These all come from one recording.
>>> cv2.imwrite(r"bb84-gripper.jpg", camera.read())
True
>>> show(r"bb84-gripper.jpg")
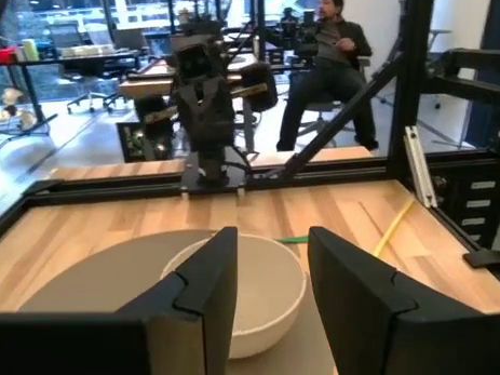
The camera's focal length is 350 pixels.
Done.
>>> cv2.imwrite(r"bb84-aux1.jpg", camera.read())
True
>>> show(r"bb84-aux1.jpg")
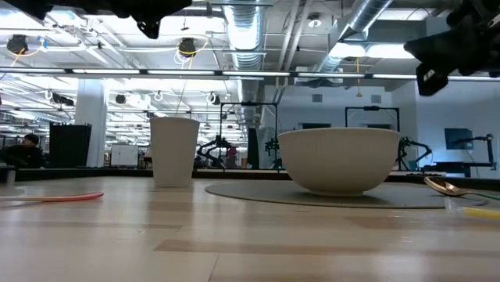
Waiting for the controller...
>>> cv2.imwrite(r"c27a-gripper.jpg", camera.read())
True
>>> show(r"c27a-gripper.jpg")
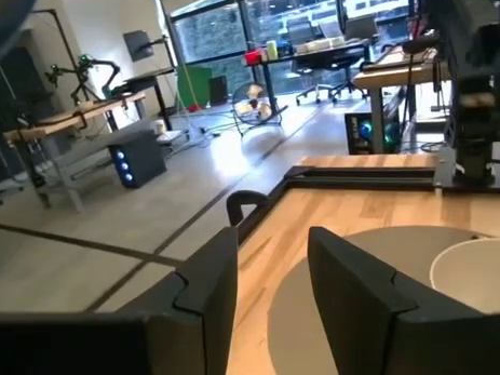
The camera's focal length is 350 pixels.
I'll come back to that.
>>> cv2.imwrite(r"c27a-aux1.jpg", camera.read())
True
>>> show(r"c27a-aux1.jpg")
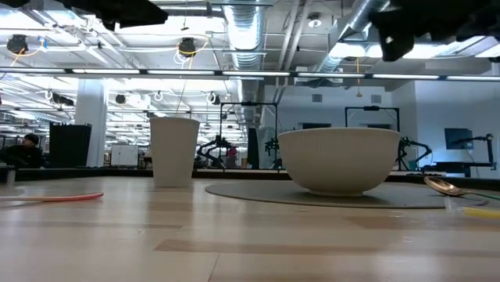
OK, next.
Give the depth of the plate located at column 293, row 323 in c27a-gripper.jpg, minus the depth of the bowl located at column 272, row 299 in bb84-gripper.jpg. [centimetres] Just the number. 7.9
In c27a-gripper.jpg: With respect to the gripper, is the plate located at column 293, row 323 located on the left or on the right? right
